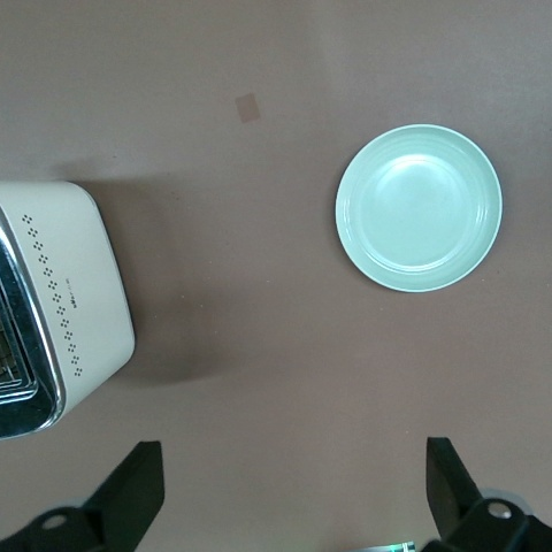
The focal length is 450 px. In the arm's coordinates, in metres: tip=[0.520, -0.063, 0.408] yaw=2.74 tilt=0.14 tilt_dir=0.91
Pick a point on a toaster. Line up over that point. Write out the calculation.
Toaster: at (44, 328)
Spot straight below the gripper: (328, 258)
Gap right in the picture ≈ -0.262 m
Gap up in the picture ≈ -0.031 m
Picture right, in the arm's axes = (cos(yaw), sin(yaw)) = (cos(2.74), sin(2.74)) = (-0.920, 0.391)
Picture up, in the arm's axes = (-sin(yaw), cos(yaw)) = (-0.391, -0.920)
Move = gap right * picture right + gap up * picture up = -0.262 * (-0.920, 0.391) + (-0.031) * (-0.391, -0.920) = (0.253, -0.074) m
Target = tip + move = (0.520, -0.063) + (0.253, -0.074) = (0.773, -0.137) m
Distance to move = sqrt(0.253^2 + (-0.074)^2) = 0.264 m
Lined up already (within 0.02 m)? 0.264 >= 0.02, so no
